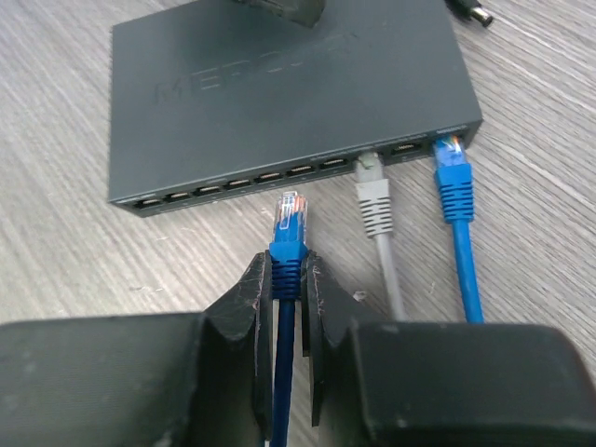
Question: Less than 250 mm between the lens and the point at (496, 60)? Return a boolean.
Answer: True

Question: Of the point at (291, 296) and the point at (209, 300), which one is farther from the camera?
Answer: point at (209, 300)

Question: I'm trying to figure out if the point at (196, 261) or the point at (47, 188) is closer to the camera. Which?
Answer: point at (196, 261)

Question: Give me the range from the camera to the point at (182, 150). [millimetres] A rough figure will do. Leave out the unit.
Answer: 157

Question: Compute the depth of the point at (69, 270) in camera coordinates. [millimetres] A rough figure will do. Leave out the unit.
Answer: 181

